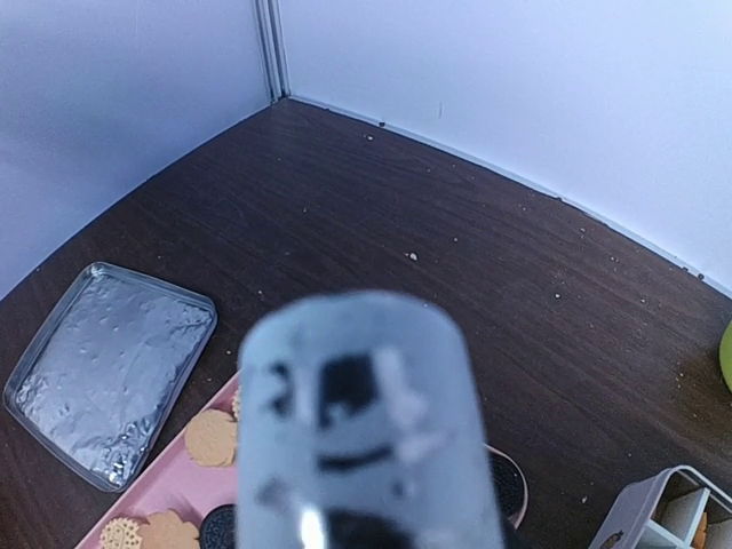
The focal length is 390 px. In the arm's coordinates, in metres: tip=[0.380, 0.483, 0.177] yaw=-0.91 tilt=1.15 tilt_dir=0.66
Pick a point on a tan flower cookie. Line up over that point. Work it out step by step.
Tan flower cookie: at (120, 534)
Going straight down, the gripper lands at: (381, 525)
Offset right in the picture ≈ -0.176 m
Offset up in the picture ≈ -0.031 m
Picture right, in the arm's axes = (cos(yaw), sin(yaw)) = (cos(-0.91), sin(-0.91)) = (0.614, -0.790)
Picture up, in the arm's axes = (-sin(yaw), cos(yaw)) = (0.790, 0.614)
Move = offset right * picture right + offset up * picture up = -0.176 * (0.614, -0.790) + (-0.031) * (0.790, 0.614) = (-0.133, 0.120) m
Target = tip + move = (0.380, 0.483) + (-0.133, 0.120) = (0.247, 0.603) m
Distance to move = sqrt((-0.133)^2 + 0.120^2) = 0.179 m
Lined up already (within 0.02 m)? 0.179 >= 0.02, so no
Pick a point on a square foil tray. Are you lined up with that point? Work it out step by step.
Square foil tray: at (95, 383)
Going straight down, the gripper lands at: (381, 525)
Offset right in the picture ≈ -0.244 m
Offset up in the picture ≈ 0.087 m
Picture right, in the arm's axes = (cos(yaw), sin(yaw)) = (cos(-0.91), sin(-0.91)) = (0.614, -0.790)
Picture up, in the arm's axes = (-sin(yaw), cos(yaw)) = (0.790, 0.614)
Move = offset right * picture right + offset up * picture up = -0.244 * (0.614, -0.790) + 0.087 * (0.790, 0.614) = (-0.081, 0.246) m
Target = tip + move = (0.380, 0.483) + (-0.081, 0.246) = (0.299, 0.729) m
Distance to move = sqrt((-0.081)^2 + 0.246^2) = 0.259 m
Lined up (within 0.02 m)? 0.259 >= 0.02, so no
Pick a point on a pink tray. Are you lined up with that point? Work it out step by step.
Pink tray: at (184, 486)
Going straight down, the gripper lands at: (381, 525)
Offset right in the picture ≈ -0.136 m
Offset up in the picture ≈ 0.016 m
Picture right, in the arm's axes = (cos(yaw), sin(yaw)) = (cos(-0.91), sin(-0.91)) = (0.614, -0.790)
Picture up, in the arm's axes = (-sin(yaw), cos(yaw)) = (0.790, 0.614)
Move = offset right * picture right + offset up * picture up = -0.136 * (0.614, -0.790) + 0.016 * (0.790, 0.614) = (-0.071, 0.117) m
Target = tip + move = (0.380, 0.483) + (-0.071, 0.117) = (0.309, 0.600) m
Distance to move = sqrt((-0.071)^2 + 0.117^2) = 0.137 m
Lined up (within 0.02 m)? 0.137 >= 0.02, so no
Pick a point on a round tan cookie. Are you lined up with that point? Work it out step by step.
Round tan cookie: at (212, 429)
Going straight down, the gripper lands at: (381, 525)
Offset right in the picture ≈ -0.114 m
Offset up in the picture ≈ 0.057 m
Picture right, in the arm's axes = (cos(yaw), sin(yaw)) = (cos(-0.91), sin(-0.91)) = (0.614, -0.790)
Picture up, in the arm's axes = (-sin(yaw), cos(yaw)) = (0.790, 0.614)
Move = offset right * picture right + offset up * picture up = -0.114 * (0.614, -0.790) + 0.057 * (0.790, 0.614) = (-0.025, 0.125) m
Target = tip + move = (0.380, 0.483) + (-0.025, 0.125) = (0.355, 0.608) m
Distance to move = sqrt((-0.025)^2 + 0.125^2) = 0.127 m
Lined up (within 0.02 m)? 0.127 >= 0.02, so no
